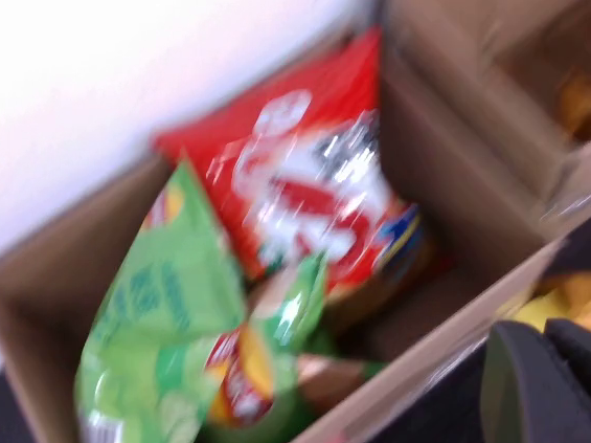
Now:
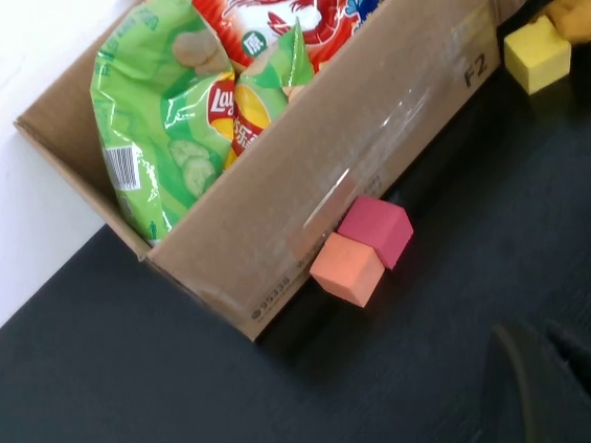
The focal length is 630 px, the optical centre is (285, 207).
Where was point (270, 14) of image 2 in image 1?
[298, 232]
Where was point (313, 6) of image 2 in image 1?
[348, 230]
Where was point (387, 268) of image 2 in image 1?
out of view
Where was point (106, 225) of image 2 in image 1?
hidden
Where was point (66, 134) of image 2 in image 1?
[26, 289]
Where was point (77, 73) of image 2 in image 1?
[57, 237]
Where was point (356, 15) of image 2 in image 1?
[386, 239]
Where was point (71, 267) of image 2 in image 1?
out of view
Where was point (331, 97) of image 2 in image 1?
[355, 414]
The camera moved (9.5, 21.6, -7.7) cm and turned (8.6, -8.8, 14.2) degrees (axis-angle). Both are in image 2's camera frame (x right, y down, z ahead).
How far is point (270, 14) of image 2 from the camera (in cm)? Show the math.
Same point in image 1: (298, 232)
Lens distortion: small
Corrected for the turn = (298, 232) rotated by (-8.6, 8.8, -14.2) degrees = (414, 312)
Shift in y = 312 - 14 = 298 px
Pixels from centre = 312 - 207 = 105 px
Depth = (focal length * move down - pixels from centre * move ahead) / shift = (630 * 21.6 - 105 * (-7.7)) / 298 = (13608 - (-808.5)) / 298 = 14416.5 / 298 = 48.4 cm
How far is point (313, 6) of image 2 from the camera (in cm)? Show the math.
Same point in image 1: (348, 230)
Lens distortion: small
Corrected for the turn = (348, 230) rotated by (-8.6, 8.8, -14.2) degrees = (465, 298)
Shift in y = 298 - 6 = 292 px
Pixels from centre = 298 - 207 = 91 px
Depth = (focal length * move down - pixels from centre * move ahead) / shift = (630 * 21.6 - 91 * (-7.7)) / 292 = (13608 - (-700.7)) / 292 = 14308.7 / 292 = 49.0 cm
